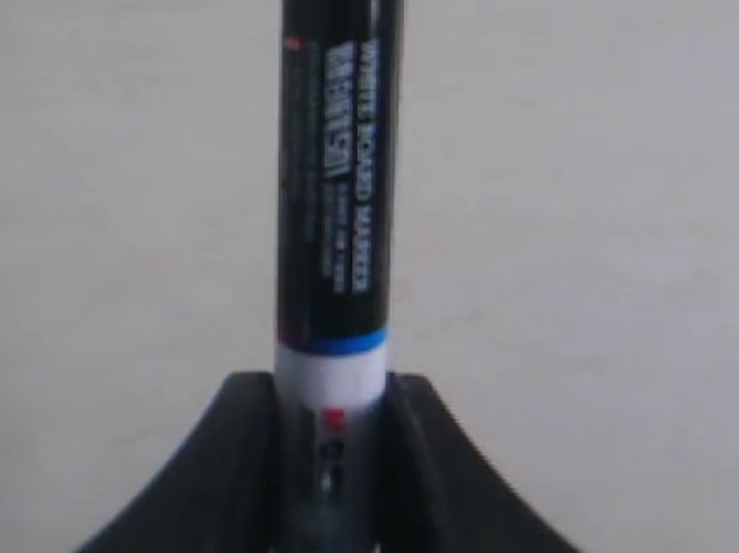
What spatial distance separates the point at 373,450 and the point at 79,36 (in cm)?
13.7

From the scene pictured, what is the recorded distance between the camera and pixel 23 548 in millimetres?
200

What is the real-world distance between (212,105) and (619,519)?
140 millimetres

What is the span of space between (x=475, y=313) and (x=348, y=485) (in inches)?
4.19

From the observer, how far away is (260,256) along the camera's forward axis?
0.666 ft

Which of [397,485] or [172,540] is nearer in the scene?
[172,540]

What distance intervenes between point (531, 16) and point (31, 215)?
13.1 cm

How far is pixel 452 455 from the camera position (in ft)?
0.311

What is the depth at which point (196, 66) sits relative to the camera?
0.657 ft

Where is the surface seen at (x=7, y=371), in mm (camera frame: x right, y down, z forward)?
(-85, 22, 198)

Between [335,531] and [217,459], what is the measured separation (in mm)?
25

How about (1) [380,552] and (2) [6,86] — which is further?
(2) [6,86]

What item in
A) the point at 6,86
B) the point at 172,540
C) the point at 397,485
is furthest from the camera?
the point at 6,86

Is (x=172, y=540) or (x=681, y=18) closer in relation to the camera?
(x=172, y=540)

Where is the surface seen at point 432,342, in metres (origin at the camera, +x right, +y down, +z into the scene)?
(0.015, 0.016, 0.208)

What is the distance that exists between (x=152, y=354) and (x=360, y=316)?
0.113 metres

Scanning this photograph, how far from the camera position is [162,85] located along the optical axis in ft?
0.655

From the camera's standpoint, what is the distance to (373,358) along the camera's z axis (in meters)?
0.105

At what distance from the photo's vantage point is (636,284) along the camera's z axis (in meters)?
0.212

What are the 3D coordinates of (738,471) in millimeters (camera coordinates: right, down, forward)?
(89, 47, 215)

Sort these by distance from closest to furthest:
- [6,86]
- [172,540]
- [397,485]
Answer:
[172,540] → [397,485] → [6,86]

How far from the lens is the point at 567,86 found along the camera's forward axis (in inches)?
8.26

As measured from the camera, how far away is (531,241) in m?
0.210
